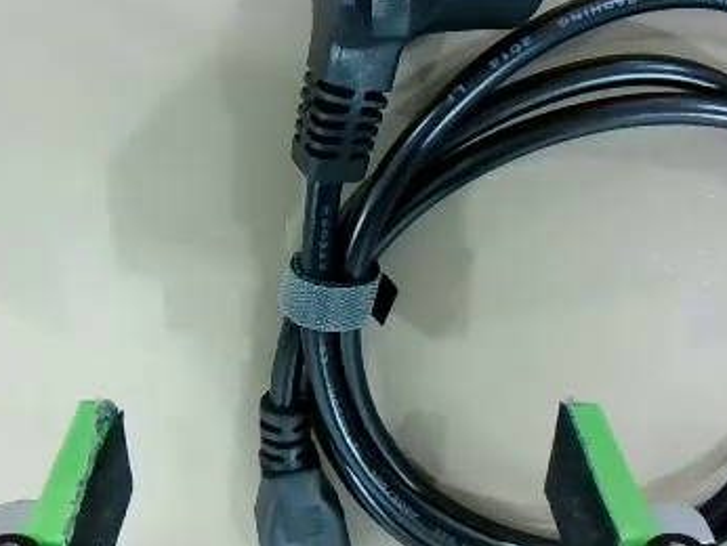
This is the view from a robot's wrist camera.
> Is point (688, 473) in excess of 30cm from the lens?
Nope.
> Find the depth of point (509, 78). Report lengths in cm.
15cm.
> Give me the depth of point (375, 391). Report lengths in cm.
18cm.
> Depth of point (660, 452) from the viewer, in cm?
19cm.
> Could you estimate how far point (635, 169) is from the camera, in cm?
16cm.
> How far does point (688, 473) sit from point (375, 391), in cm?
10cm.
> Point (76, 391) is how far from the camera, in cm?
18cm.
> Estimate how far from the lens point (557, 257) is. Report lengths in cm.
17cm.
